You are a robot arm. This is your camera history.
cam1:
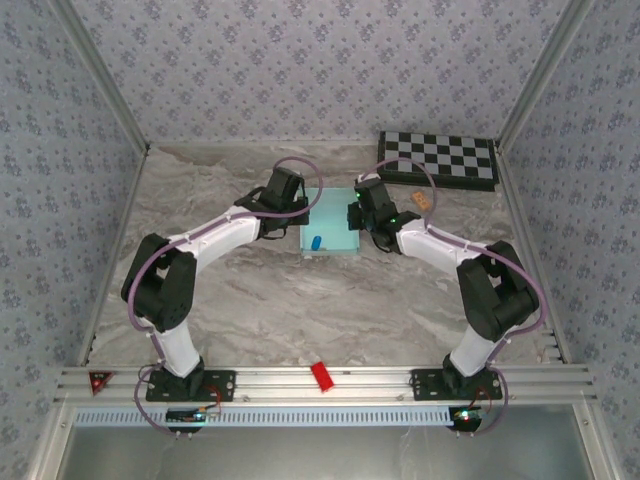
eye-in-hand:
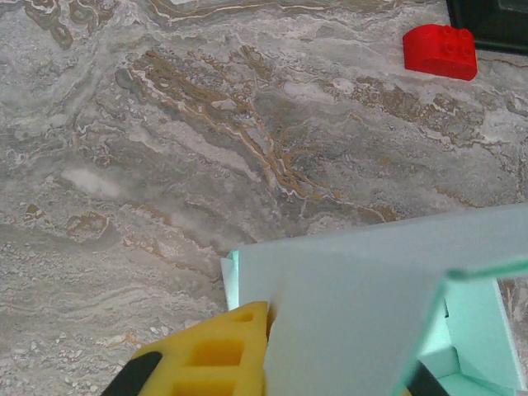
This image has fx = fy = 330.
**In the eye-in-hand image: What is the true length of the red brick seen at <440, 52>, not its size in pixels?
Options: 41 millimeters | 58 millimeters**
58 millimeters

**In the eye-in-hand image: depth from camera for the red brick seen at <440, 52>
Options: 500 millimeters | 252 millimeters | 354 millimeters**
252 millimeters

